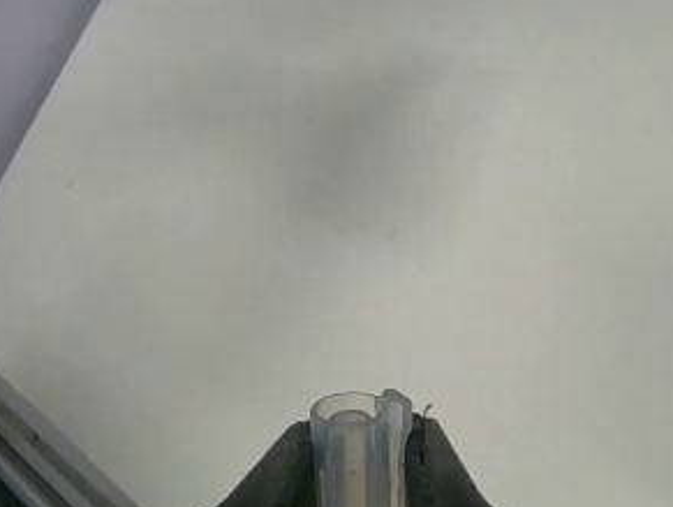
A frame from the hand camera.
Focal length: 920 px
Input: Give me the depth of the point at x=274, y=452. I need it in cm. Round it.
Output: 13
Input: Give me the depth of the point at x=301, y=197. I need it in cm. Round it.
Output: 51
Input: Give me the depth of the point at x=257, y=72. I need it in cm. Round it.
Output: 59
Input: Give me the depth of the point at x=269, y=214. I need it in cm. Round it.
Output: 52
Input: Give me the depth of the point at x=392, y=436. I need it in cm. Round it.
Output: 13
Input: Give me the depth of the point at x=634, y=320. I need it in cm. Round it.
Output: 35
